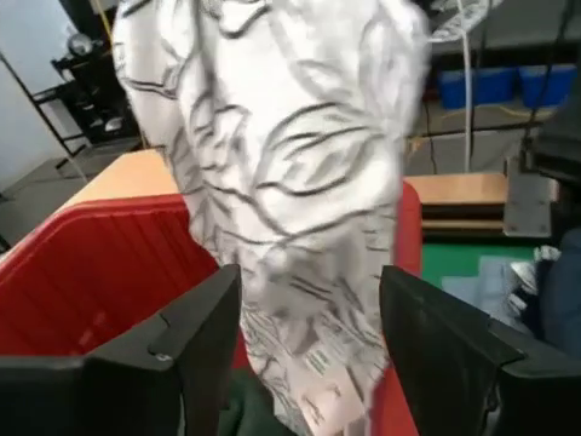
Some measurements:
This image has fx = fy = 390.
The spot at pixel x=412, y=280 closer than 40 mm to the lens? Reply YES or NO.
NO.
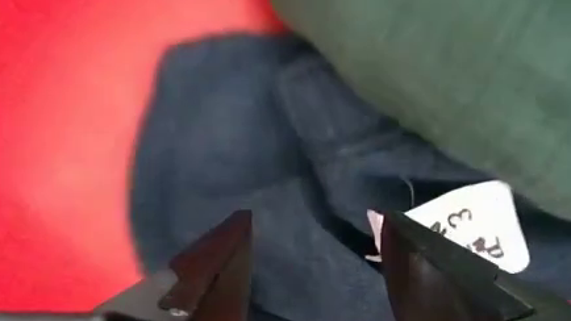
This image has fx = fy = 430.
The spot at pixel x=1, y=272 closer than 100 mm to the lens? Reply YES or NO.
NO.
